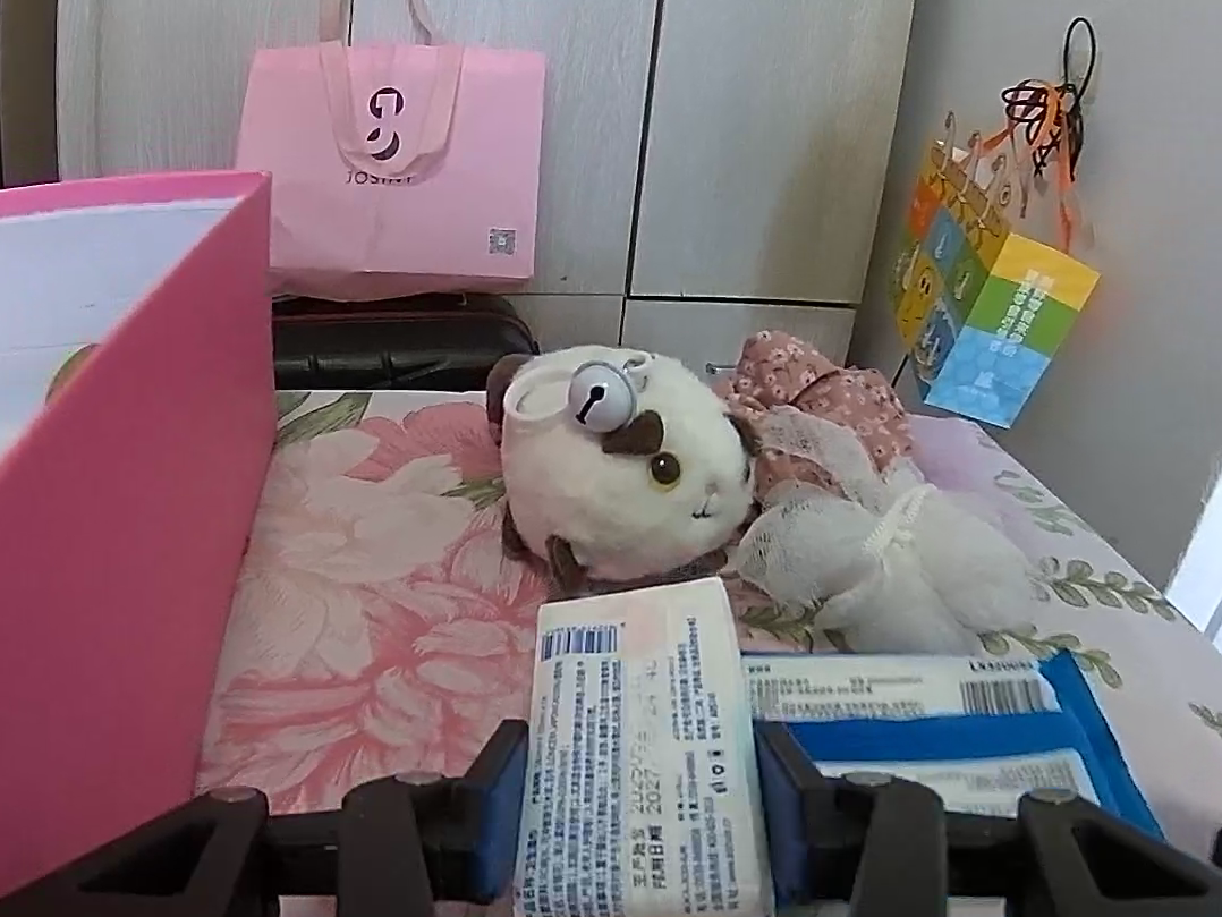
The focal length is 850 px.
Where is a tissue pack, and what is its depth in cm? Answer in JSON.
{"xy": [644, 752], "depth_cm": 13.8}
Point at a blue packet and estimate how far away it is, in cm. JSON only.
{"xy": [956, 740], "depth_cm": 19.7}
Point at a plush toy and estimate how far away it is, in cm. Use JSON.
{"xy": [627, 480], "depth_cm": 23.9}
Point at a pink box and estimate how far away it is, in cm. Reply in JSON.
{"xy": [15, 548], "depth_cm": 9.2}
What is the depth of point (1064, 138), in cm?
67.9
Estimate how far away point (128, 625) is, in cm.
14.0
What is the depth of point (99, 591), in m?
0.12
